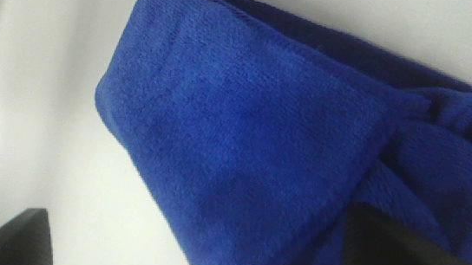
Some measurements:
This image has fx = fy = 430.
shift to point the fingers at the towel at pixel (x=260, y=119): 2.5 centimetres right, 1.8 centimetres up.
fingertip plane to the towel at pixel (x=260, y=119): 4.5 centimetres.
